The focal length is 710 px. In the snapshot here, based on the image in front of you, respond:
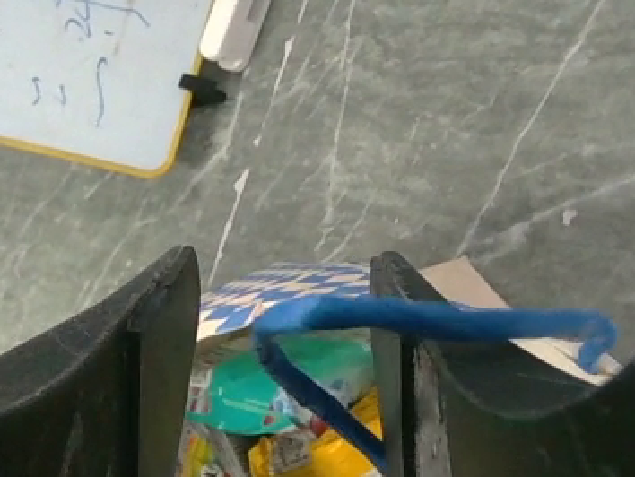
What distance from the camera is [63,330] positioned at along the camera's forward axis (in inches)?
3.83

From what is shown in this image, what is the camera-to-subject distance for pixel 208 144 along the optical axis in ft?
1.984

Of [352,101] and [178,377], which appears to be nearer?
[178,377]

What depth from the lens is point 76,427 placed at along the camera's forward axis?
6.7cm

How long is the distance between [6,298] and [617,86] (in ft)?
1.975

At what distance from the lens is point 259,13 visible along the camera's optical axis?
1.934ft

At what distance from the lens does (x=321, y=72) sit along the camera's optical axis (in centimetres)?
55.1

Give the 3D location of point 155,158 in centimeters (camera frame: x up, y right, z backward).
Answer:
(6.7, -13.6, -58.6)

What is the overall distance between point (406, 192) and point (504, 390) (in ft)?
1.364

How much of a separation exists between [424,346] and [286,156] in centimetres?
46.7

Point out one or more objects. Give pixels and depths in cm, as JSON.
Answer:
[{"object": "grey marbled table", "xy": [583, 20], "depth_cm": 43.9}, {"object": "white eraser", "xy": [237, 6], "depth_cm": 57.2}, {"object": "scribbled white board", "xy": [99, 2], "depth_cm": 60.1}]

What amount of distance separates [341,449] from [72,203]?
443 millimetres

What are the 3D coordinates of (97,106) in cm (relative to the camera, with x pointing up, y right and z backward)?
(11.2, -18.7, -59.1)

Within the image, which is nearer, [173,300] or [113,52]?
[173,300]

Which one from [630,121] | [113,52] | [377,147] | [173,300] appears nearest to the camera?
[173,300]

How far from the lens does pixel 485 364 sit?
8.5 cm

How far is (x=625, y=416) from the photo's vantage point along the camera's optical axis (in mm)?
37

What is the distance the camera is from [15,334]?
0.699 metres
